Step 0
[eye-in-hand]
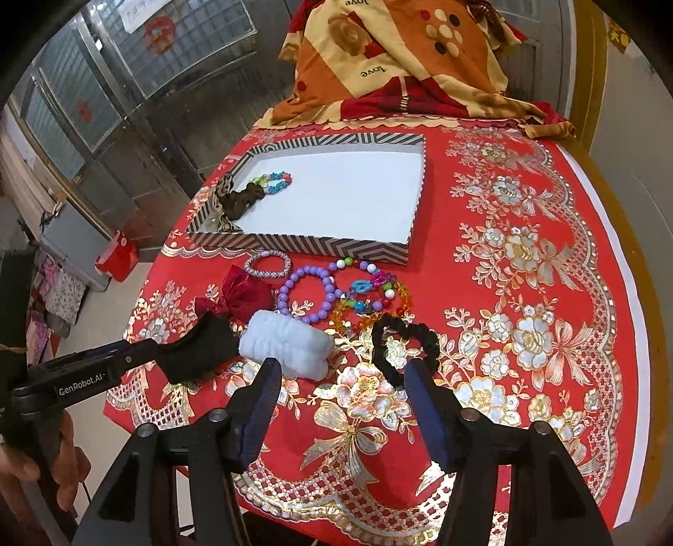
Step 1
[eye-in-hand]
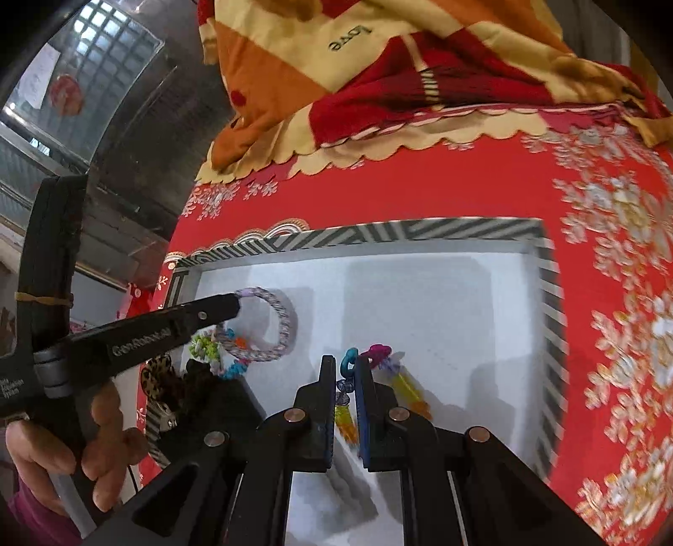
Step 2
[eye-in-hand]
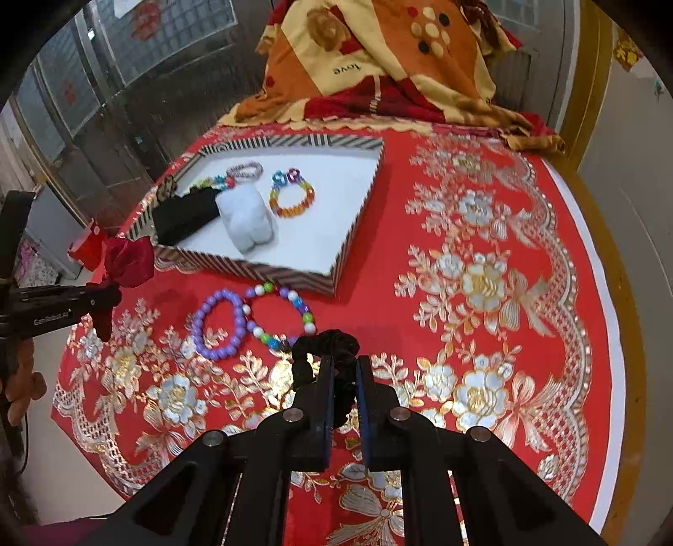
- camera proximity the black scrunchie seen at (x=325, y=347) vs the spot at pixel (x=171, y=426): the black scrunchie seen at (x=325, y=347)
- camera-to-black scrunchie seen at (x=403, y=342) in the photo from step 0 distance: 22.8cm
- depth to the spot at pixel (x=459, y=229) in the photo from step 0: 27.2cm
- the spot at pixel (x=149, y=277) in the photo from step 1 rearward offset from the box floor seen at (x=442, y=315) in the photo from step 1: 145.0cm
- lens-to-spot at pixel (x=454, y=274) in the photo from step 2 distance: 22.7cm
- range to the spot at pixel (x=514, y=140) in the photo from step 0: 33.8cm
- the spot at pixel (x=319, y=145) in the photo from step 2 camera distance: 32.5cm
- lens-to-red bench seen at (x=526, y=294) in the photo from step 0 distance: 21.6cm
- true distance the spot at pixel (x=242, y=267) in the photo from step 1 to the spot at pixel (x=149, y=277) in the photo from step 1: 191.9cm
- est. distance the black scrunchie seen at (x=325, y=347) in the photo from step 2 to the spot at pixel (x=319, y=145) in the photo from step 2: 31.4cm
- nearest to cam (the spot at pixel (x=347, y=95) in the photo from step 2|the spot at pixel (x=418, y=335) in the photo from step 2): the spot at pixel (x=418, y=335) in the photo from step 2
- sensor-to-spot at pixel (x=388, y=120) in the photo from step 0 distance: 42.4cm
